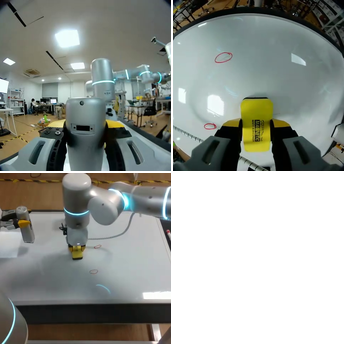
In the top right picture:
Q1. How far back from the lens is the eraser at (256, 124) in metres? Reply in plain English.
A1. Estimated at 0.098 metres.

Q2. I'd like the distance from the camera to the point at (244, 79). Measure in metres. Reply in plain English.
A2. About 0.135 metres.

Q3. Taking depth into account, what's the distance between the point at (260, 45) and the eraser at (256, 124) in metres? Reply in plain English.
A3. Best guess: 0.146 metres.

Q4. Tell me the distance between the point at (218, 31) and the point at (203, 114). Measure in metres. Reply in plain English.
A4. Somewhere around 0.208 metres.

